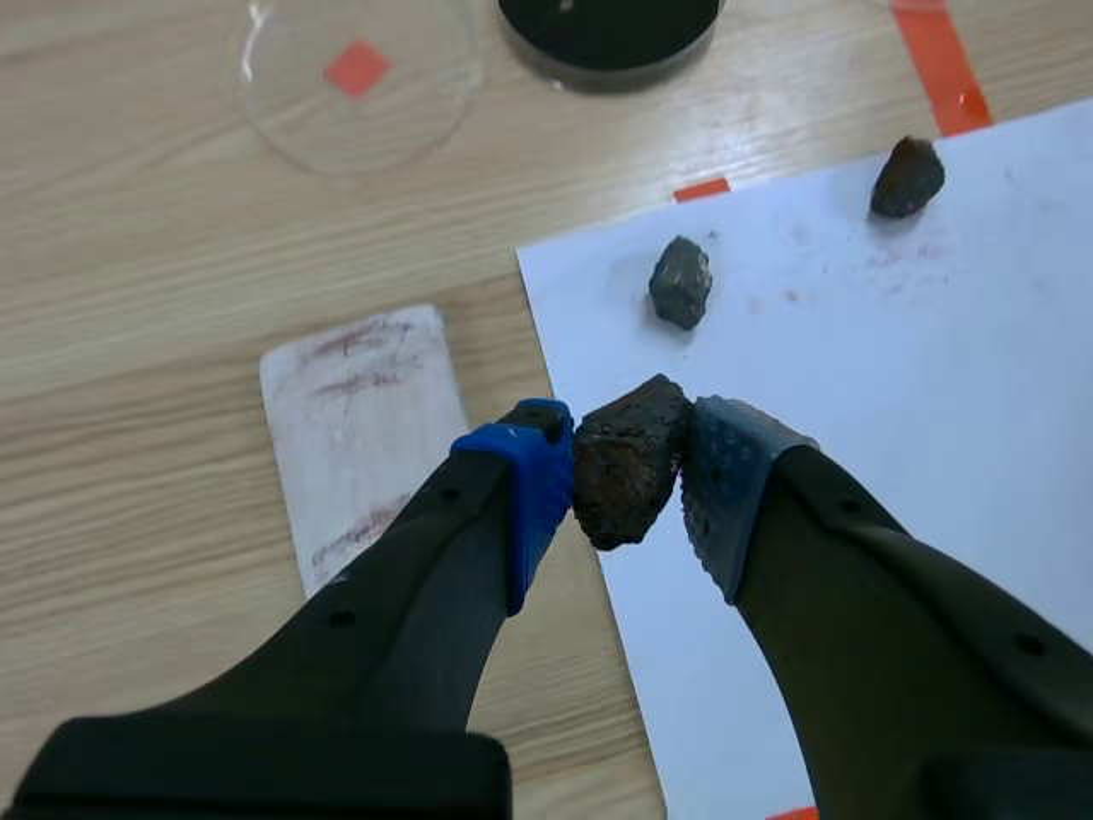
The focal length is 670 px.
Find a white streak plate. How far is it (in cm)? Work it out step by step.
Location: (362, 436)
Opposite edges: (279, 470), (467, 427)
Span in pixels = sqrt((467 - 279)**2 + (470 - 427)**2) = 193 px
Real span ~ 6.1 cm
Depth = focal length * real span / span in pixels = 670 * 6.1 / 193 = 21.2 cm
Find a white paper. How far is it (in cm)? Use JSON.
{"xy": [888, 393], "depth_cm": 22.3}
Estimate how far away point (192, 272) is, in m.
0.234
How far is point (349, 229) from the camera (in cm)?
23.7
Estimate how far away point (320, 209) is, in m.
0.238
